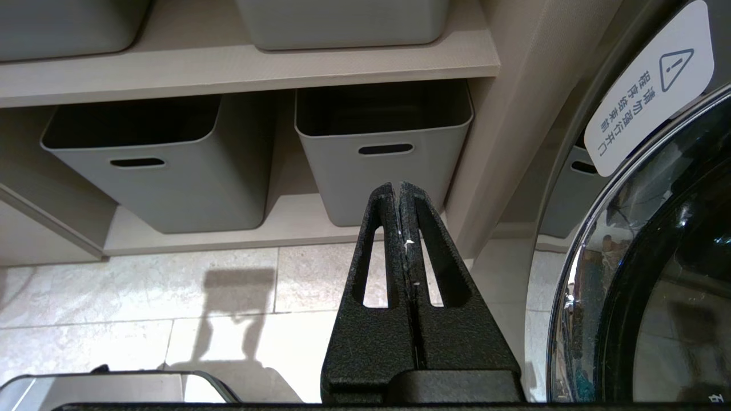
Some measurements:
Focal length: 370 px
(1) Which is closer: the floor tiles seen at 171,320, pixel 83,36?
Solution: Pixel 83,36.
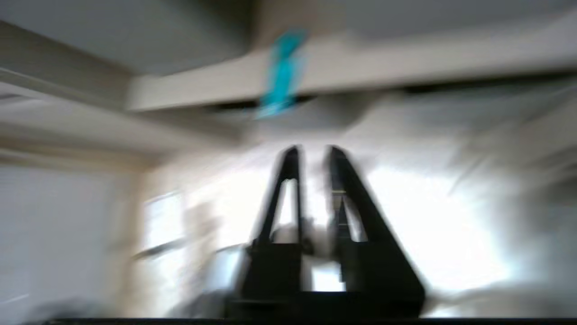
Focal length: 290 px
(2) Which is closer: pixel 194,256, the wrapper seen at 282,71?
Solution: The wrapper seen at 282,71.
